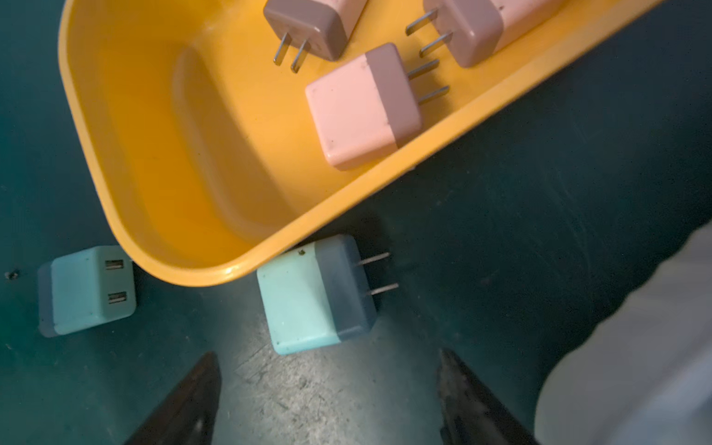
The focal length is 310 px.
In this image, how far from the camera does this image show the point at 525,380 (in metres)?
0.145

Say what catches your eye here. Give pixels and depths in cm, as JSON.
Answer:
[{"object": "pale blue plug", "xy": [317, 294], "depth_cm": 13.6}]

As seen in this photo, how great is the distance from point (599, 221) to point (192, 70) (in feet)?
0.739

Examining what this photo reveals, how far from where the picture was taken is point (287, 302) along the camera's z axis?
5.42 inches

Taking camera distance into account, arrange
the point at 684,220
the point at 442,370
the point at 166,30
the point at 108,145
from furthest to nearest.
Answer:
1. the point at 166,30
2. the point at 684,220
3. the point at 108,145
4. the point at 442,370

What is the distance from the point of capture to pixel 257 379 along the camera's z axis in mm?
164

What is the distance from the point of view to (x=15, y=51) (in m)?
0.221

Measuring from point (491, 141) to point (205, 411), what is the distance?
0.152 meters

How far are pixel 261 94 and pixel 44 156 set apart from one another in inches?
7.23

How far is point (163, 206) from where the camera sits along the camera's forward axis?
12.8 cm

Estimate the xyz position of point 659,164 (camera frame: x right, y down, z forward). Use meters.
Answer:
(0.124, -0.023, 0.142)

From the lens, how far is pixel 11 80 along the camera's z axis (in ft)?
0.720

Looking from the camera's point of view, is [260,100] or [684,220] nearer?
[684,220]

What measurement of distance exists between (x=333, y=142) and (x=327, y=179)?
0.092 ft

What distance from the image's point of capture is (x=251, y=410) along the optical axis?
0.164 metres

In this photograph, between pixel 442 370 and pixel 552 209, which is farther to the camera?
pixel 552 209

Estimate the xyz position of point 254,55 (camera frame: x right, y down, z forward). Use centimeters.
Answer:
(-6.2, -9.4, 17.6)

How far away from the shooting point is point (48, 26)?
0.709ft
